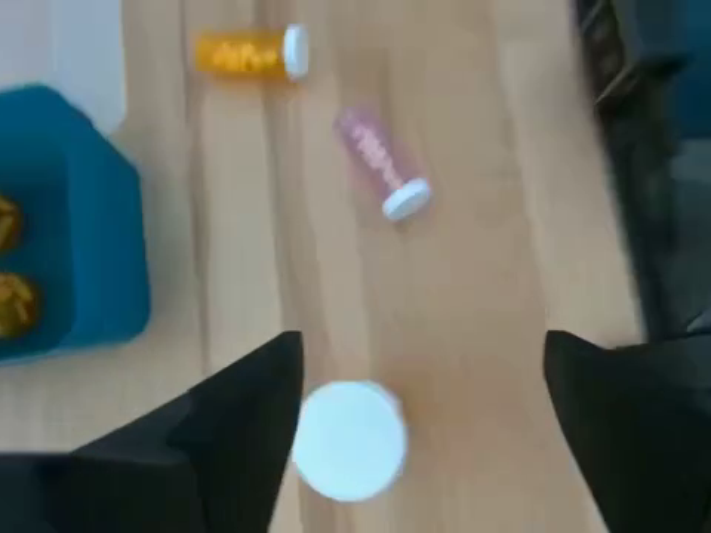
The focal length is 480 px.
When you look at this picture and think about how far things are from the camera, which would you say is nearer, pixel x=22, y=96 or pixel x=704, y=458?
Pixel x=704, y=458

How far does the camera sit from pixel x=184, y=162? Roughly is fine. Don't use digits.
Twenty-nine centimetres

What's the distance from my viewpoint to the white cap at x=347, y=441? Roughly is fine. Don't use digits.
Nineteen centimetres

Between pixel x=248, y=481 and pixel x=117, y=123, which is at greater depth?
Pixel x=117, y=123

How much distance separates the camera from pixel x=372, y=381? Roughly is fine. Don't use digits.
Twenty-five centimetres

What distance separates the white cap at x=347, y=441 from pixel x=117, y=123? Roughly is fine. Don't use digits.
Twenty-four centimetres

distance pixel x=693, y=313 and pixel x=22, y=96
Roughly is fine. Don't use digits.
Thirty-four centimetres

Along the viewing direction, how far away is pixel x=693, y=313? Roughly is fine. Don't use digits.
Twenty-three centimetres

